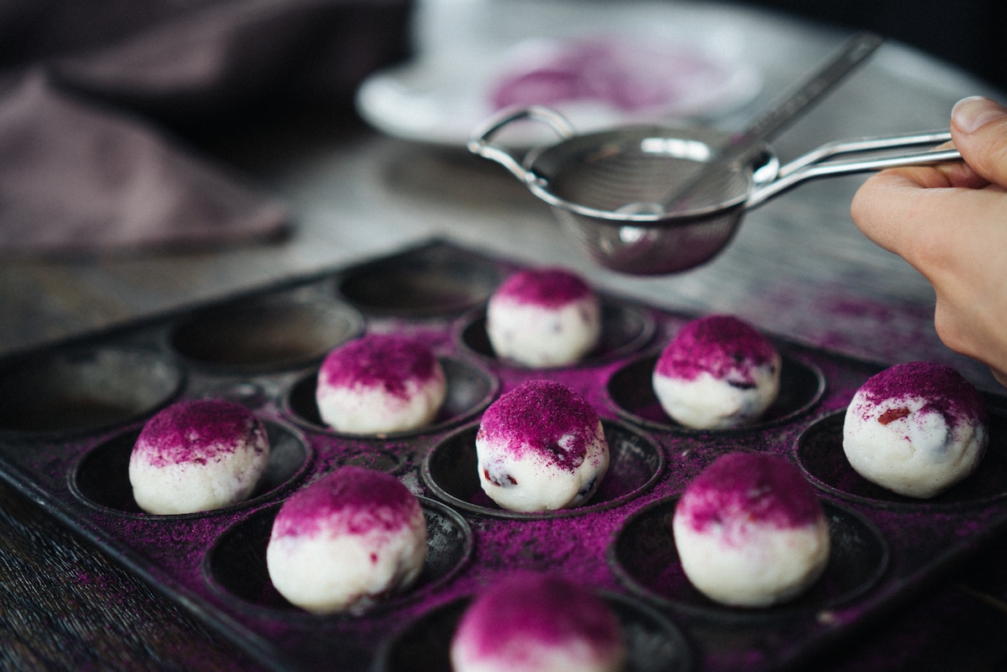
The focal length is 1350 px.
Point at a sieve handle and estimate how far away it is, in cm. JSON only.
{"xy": [858, 160], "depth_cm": 34.8}
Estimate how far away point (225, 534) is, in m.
0.347
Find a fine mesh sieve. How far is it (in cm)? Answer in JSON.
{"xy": [658, 170], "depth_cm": 44.9}
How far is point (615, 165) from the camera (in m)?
0.446
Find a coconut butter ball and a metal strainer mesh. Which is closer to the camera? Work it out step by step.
Coconut butter ball: at (346, 541), depth ≈ 32.4 cm
Metal strainer mesh: at (633, 170), depth ≈ 44.9 cm
Comparison: 32.4 < 44.9
Answer: coconut butter ball
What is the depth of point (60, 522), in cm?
36.5
